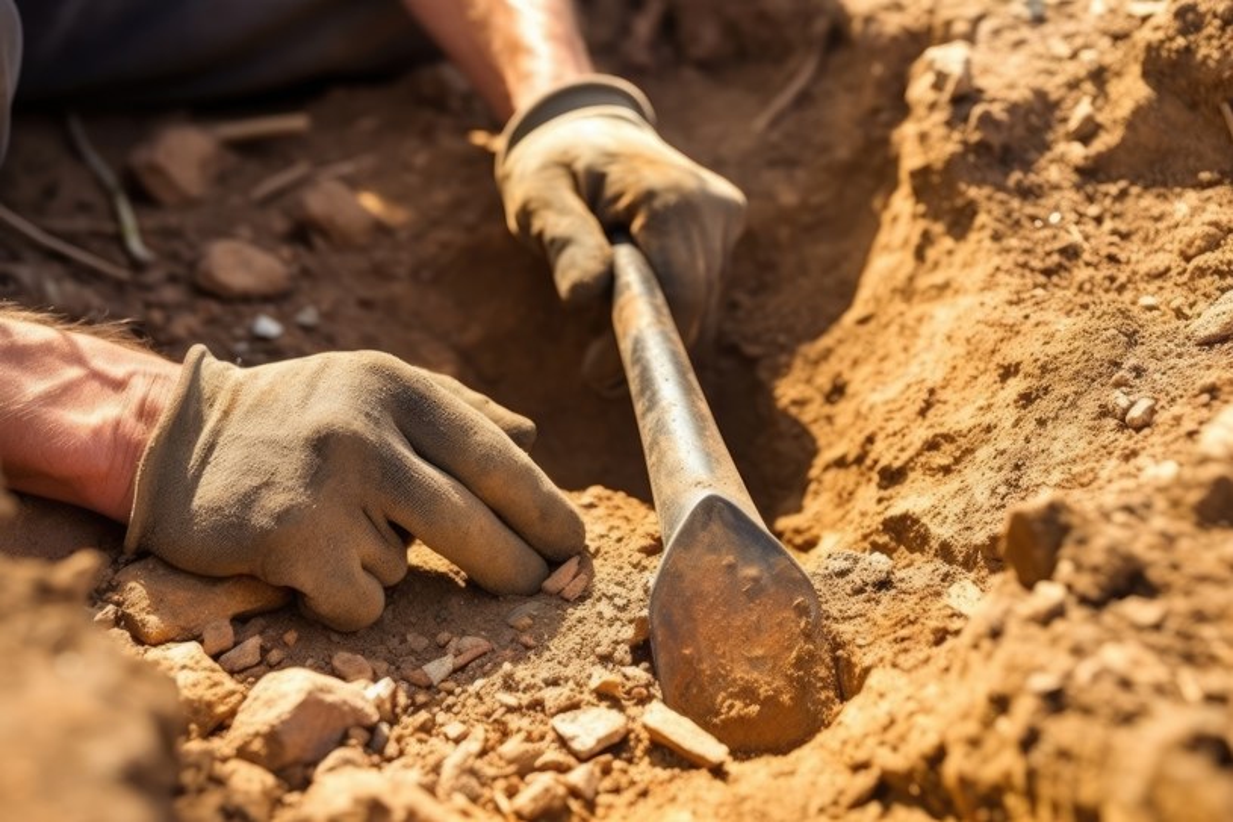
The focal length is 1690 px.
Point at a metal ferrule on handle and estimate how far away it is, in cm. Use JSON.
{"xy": [667, 400], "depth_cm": 74.9}
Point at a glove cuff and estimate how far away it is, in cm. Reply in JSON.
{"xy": [159, 445], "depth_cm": 70.3}
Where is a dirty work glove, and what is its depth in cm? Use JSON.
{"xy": [344, 482], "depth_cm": 69.9}
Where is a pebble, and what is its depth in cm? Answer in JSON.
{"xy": [186, 600], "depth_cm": 69.4}
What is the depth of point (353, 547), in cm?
69.7
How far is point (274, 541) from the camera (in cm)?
68.6
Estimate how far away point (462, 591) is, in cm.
73.3
